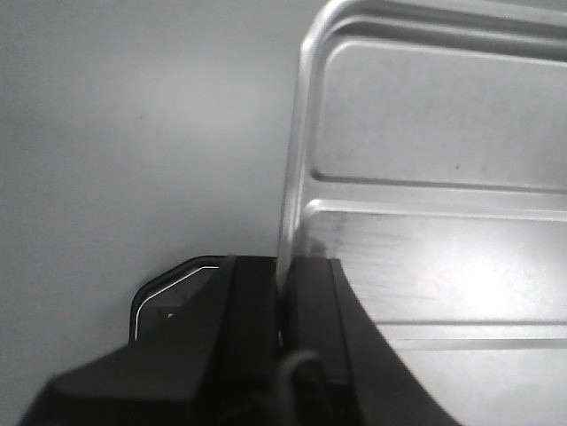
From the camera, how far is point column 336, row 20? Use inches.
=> 5.2 in.
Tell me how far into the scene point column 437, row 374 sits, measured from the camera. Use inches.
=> 6.7 in.
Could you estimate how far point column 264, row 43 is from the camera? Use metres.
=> 0.998 m.
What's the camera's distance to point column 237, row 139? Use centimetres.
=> 100.4 cm.
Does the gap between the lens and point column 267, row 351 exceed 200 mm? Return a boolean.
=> False
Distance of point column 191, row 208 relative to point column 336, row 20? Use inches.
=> 35.5 in.
